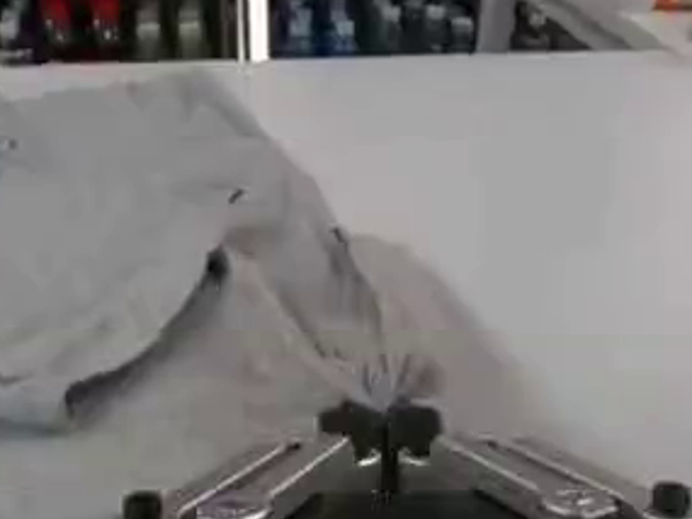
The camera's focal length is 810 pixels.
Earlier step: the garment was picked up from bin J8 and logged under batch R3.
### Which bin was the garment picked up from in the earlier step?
The garment was picked up from bin J8.

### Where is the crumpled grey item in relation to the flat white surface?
The crumpled grey item is lying on top of the flat white surface.

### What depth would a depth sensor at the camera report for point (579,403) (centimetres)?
about 32.6 centimetres

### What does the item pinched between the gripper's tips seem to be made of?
Fabric

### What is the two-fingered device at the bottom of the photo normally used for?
Gripping and holding objects

